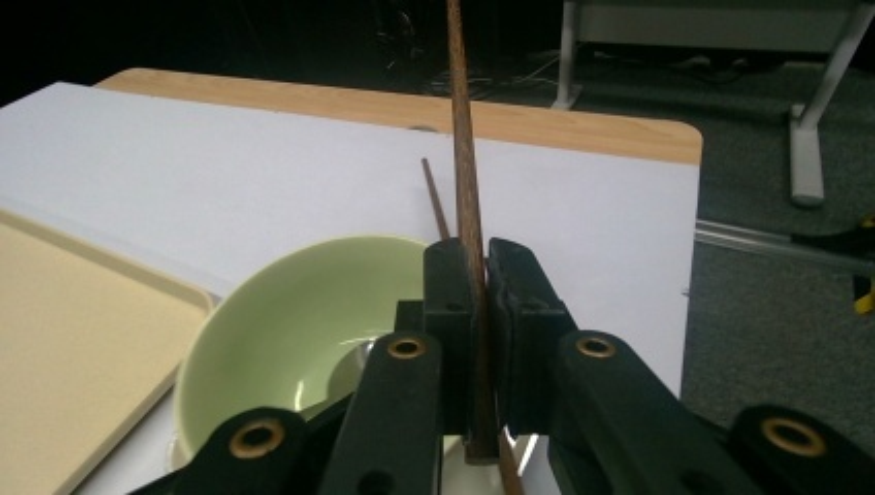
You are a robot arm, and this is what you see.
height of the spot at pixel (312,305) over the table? around 4.4 centimeters
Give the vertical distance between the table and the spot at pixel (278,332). around 4.3 centimeters
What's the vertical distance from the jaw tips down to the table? around 12.7 centimeters
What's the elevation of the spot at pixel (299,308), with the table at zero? around 4.6 centimeters
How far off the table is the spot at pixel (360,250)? around 6.3 centimeters
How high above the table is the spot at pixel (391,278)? around 4.9 centimeters
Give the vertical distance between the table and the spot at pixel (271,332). around 4.6 centimeters
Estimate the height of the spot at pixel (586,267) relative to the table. around 0.0 centimeters
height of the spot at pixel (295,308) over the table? around 4.7 centimeters
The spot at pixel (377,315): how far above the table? around 2.8 centimeters
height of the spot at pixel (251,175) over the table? around 0.0 centimeters
